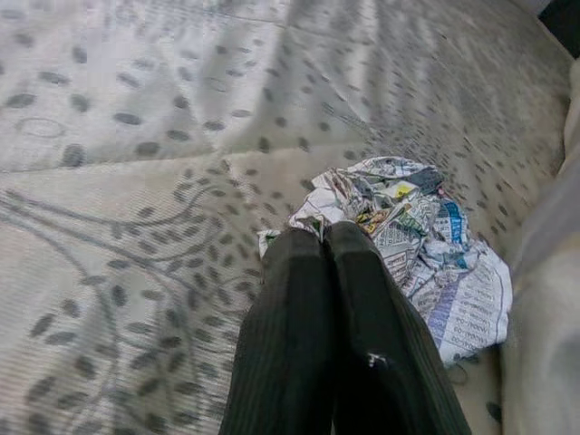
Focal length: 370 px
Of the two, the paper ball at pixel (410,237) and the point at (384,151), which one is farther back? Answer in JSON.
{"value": "point at (384,151)"}
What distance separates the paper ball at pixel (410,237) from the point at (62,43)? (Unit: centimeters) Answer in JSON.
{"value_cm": 14.1}
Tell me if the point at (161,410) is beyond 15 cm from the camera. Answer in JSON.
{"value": false}
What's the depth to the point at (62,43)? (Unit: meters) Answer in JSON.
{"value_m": 0.128}
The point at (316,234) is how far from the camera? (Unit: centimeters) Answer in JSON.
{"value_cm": 12.3}
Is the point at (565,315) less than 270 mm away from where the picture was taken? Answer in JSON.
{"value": true}
